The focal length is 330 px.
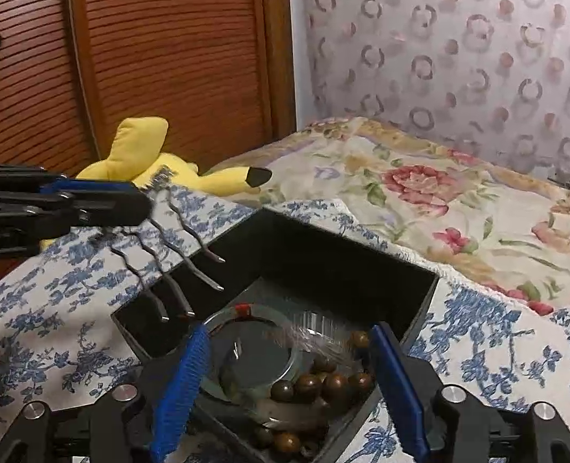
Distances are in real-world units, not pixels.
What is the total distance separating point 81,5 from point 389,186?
101.0 centimetres

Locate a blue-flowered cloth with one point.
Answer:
[531,394]

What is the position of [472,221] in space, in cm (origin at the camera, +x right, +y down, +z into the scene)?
(50.5, -3.2, 78.5)

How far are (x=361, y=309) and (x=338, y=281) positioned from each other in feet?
0.076

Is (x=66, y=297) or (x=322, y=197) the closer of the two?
(x=66, y=297)

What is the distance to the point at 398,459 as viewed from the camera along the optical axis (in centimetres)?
13.0

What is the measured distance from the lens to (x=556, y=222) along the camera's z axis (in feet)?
2.435

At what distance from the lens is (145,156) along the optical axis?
613mm

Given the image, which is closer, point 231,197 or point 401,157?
point 231,197

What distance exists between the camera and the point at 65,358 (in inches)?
7.59

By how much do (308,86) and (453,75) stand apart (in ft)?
3.310

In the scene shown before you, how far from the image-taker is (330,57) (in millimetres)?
1947

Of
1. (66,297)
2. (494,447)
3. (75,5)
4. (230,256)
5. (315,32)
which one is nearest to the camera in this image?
(494,447)

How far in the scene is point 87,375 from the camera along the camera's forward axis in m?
0.182

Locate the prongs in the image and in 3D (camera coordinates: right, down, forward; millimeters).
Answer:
(185, 260), at (-59, 17, 188)

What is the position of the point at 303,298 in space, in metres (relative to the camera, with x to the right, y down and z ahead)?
(0.013, 0.047, 0.227)

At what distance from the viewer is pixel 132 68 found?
0.761m

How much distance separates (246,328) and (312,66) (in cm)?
221.3

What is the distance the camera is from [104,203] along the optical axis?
14.3 cm
